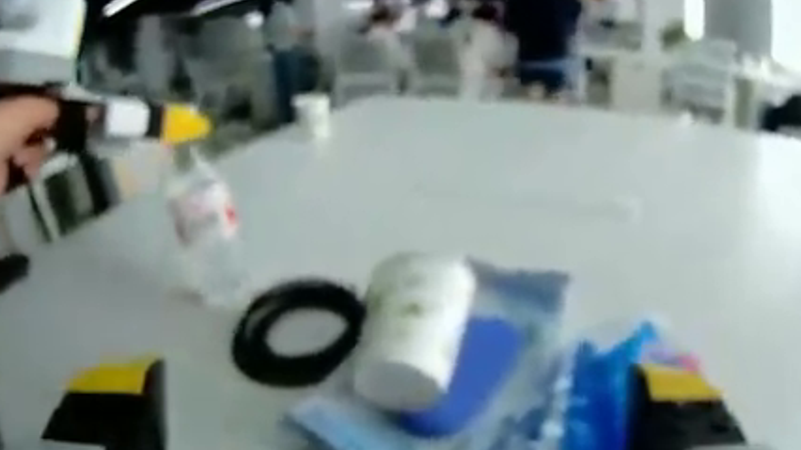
Query: To put a marker next to the bottle at (x=196, y=191) on the side farthest from the white roll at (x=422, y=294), should it go on the right or left of the bottle at (x=196, y=191) in the photo?
Result: left
Query: Should the camera swing right or left to carry the bottle at (x=196, y=191) away from the centre of the view?
Result: right
